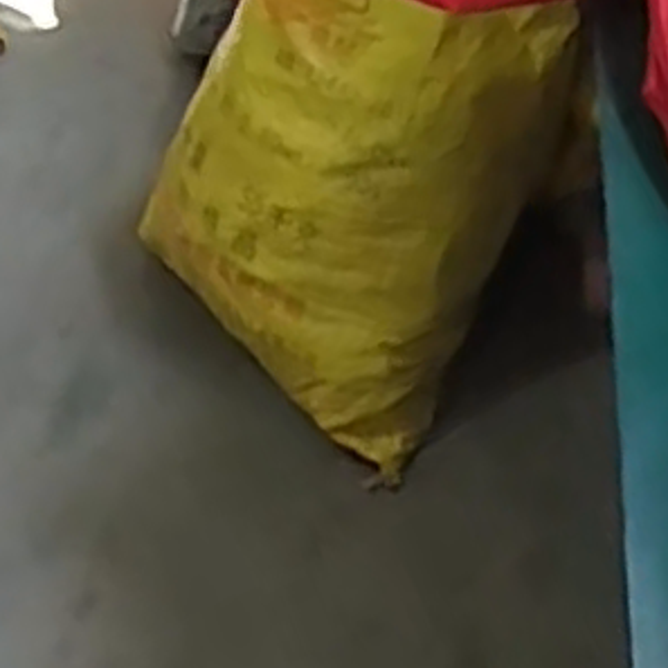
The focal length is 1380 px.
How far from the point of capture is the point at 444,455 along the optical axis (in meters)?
1.553

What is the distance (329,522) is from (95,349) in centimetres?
40.8

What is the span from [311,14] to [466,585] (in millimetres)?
619

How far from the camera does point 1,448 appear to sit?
1661 mm

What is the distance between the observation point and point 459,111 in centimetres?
140.7

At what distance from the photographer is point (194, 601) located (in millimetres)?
1507

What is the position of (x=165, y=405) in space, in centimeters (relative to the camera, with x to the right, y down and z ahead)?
(-19.8, 8.3, 167.9)

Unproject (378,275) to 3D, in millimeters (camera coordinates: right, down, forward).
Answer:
(49, -64, 1500)

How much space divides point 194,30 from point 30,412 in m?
0.723

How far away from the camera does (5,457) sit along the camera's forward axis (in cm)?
164.9

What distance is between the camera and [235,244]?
60.84 inches

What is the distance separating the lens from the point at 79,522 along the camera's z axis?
62.62 inches

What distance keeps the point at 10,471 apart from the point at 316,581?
0.393m

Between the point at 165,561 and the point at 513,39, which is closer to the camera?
the point at 513,39

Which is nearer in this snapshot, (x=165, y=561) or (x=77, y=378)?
(x=165, y=561)

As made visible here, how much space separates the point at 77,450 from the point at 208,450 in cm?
15.3

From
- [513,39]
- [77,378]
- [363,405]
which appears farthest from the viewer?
[77,378]

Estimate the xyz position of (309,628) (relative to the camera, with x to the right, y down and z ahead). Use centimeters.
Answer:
(-2.3, 30.3, 147.3)

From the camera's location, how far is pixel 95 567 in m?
1.562

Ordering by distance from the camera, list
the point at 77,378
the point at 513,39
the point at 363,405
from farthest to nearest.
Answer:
the point at 77,378 → the point at 363,405 → the point at 513,39

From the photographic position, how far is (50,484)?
162.1 centimetres

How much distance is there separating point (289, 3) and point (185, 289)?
39.4cm

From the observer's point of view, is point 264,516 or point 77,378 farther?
point 77,378
